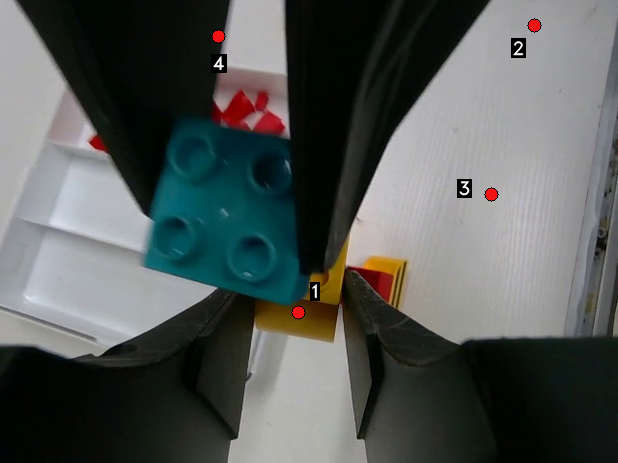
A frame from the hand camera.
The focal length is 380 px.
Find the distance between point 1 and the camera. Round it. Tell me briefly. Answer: 14 centimetres, roughly.
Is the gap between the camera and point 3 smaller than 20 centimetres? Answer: no
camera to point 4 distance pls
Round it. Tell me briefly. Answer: That's 8 centimetres.
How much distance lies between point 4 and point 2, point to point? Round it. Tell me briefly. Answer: 38 centimetres or so.
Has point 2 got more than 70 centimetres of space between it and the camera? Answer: no
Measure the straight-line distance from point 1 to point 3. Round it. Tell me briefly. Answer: About 26 centimetres apart.
